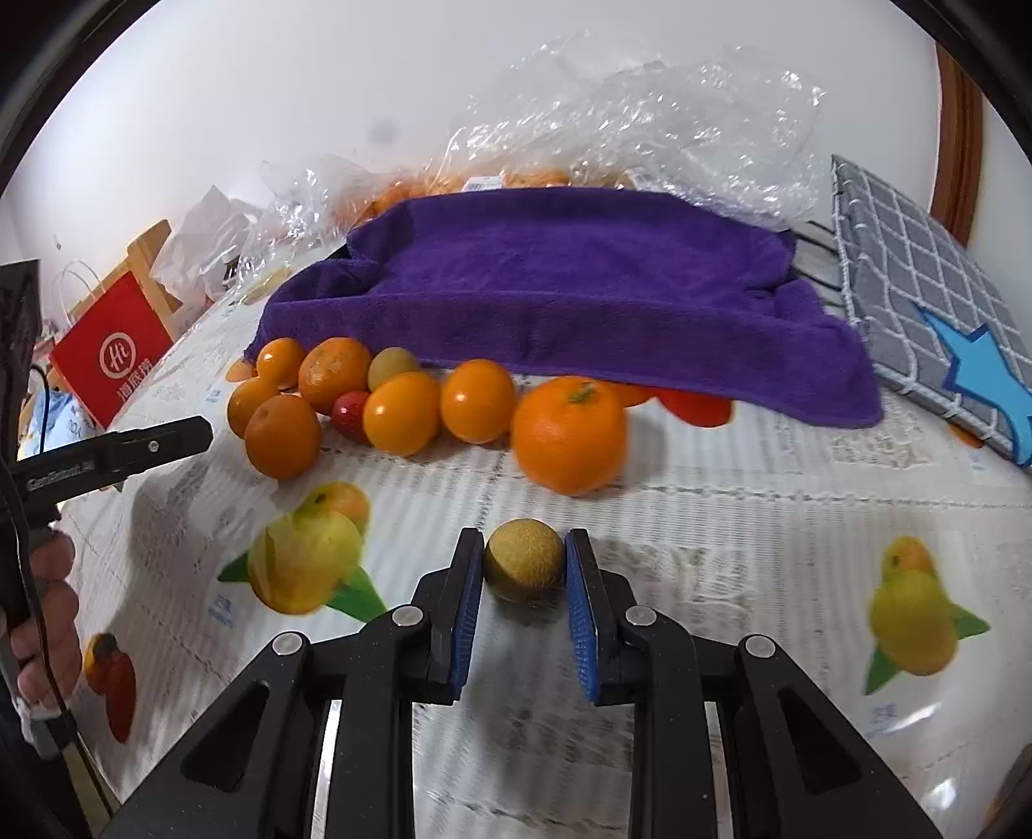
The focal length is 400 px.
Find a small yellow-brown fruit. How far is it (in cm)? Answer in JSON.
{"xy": [523, 570], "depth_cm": 10.7}
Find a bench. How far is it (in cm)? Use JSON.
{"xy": [742, 490], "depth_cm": 13.6}
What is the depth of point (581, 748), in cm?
8.5
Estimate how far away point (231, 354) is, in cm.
25.7
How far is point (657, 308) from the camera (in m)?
0.156
